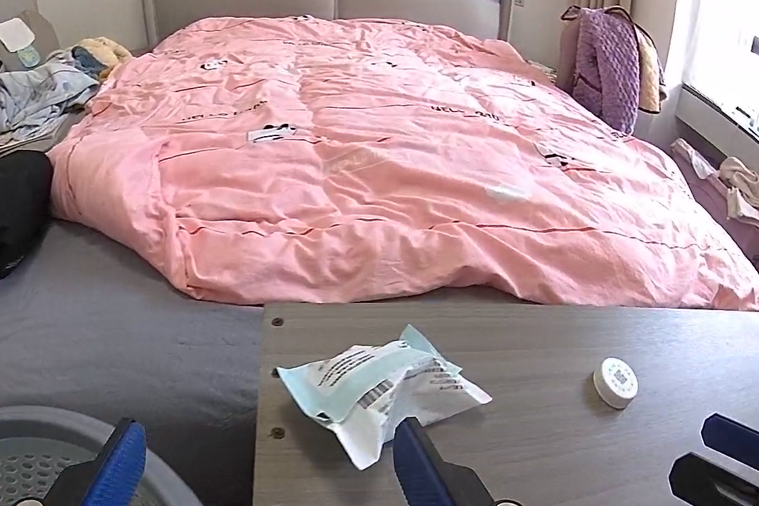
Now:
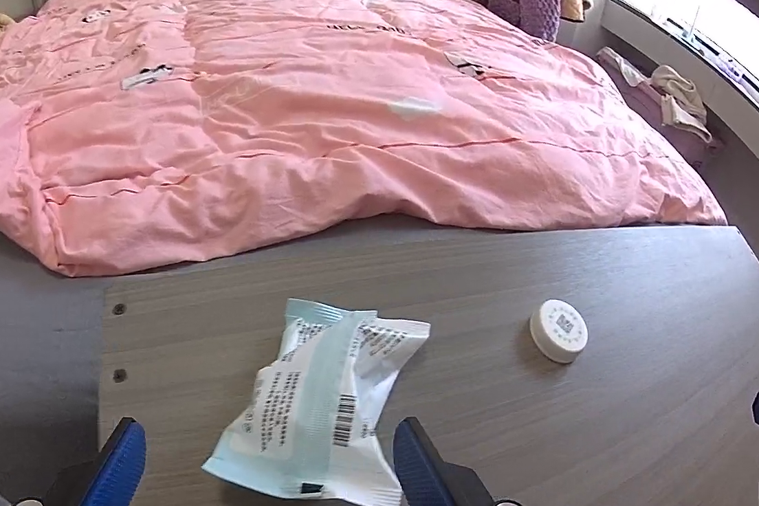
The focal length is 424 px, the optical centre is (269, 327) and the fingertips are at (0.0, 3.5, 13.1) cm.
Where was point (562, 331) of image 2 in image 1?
[618, 382]
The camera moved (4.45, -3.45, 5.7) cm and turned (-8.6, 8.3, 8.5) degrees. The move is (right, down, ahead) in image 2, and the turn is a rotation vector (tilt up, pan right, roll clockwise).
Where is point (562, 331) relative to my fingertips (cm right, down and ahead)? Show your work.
In image 1: (618, 382)
Lens distortion: large, but it mostly cancels out here
Without the rotation = (618, 382) rotated by (8.6, -8.3, -8.5) degrees = (525, 273)
Shift in y = 273 - 331 = -58 px
Pixels from centre = 273 - 327 = -54 px
Depth = (focal length · move down - pixels from centre · move ahead) / shift = (424 · (-3.45) - (-54) · 5.7) / (-58) = (-1462.8 - (-307.8)) / (-58) = -1155 / (-58) = 19.9 cm
Right of the camera ≈ 16.7 cm
Down from the camera ≈ 0.2 cm
From the fingertips = (right, down, depth) - fingertips = (16.7, 0.2, 19.9) - (0.0, 3.5, 13.1) = (16.7, -3.3, 6.8) cm
Is that point where the fingertips would close? no
